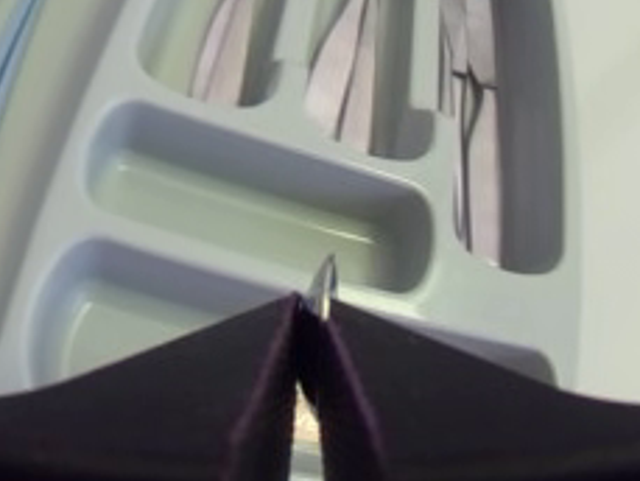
Range to the spot at (76, 213), in m?

0.19m

What's the distance from my viewpoint to the pale blue stick @ (6, 79), in m?

0.24m

Estimate the distance between the camera and the spot at (149, 247). Answer in m.

0.20m

From this vantage point, how far off is the spot at (470, 23), in m?

0.35m

Are the camera and the spot at (18, 37) separated by more than 0.5m? Answer yes or no.

No

Compute the depth of the spot at (417, 146) in camera coordinates. Answer in m.

0.25m

